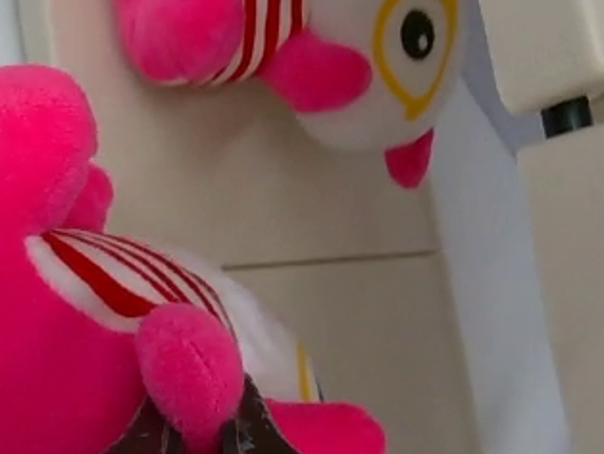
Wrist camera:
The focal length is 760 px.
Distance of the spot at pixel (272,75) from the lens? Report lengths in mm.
It's about 328 millimetres away.

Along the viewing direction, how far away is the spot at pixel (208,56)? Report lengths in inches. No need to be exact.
Estimated at 11 inches.

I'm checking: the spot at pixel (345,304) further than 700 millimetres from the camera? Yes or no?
No.

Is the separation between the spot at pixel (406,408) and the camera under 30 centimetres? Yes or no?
No.

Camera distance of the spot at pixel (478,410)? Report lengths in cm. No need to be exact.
It's about 49 centimetres away.

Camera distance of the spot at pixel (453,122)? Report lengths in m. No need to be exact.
Approximately 0.55 metres.

